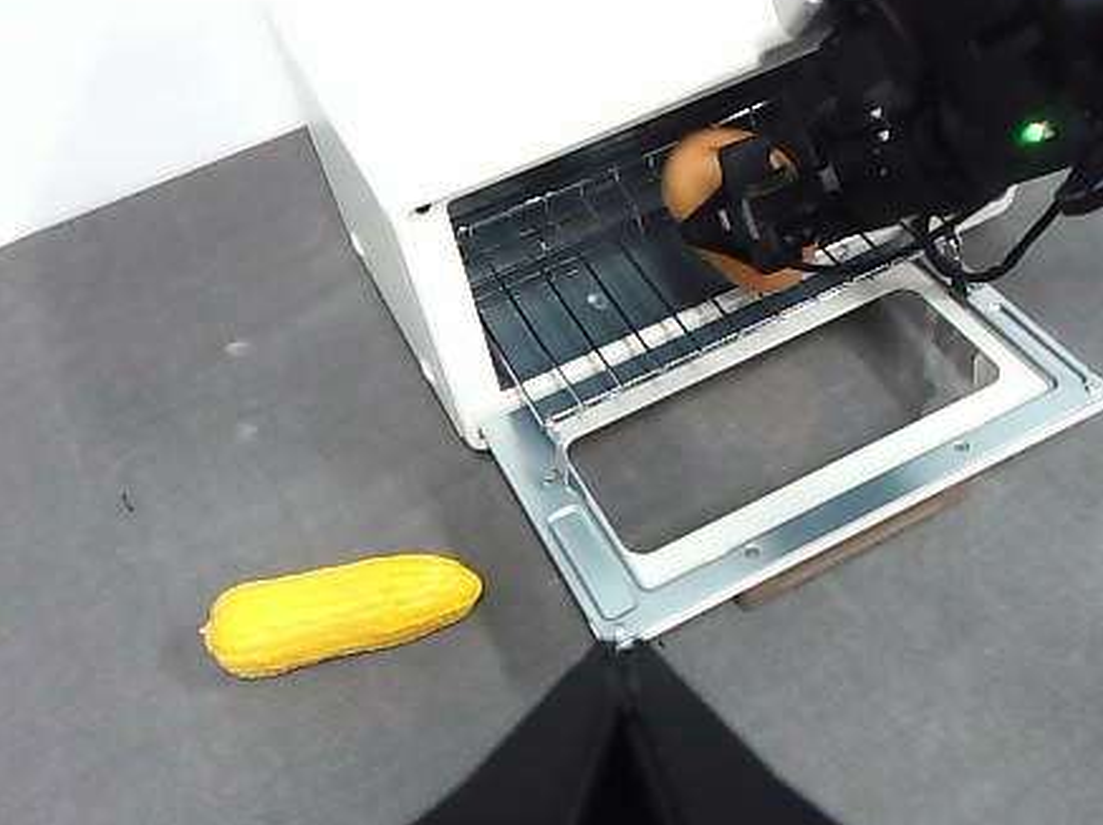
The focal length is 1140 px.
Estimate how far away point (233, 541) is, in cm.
64.0
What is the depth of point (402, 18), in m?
0.566
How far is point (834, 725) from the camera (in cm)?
53.9
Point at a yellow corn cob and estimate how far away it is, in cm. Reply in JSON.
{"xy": [273, 626], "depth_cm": 55.8}
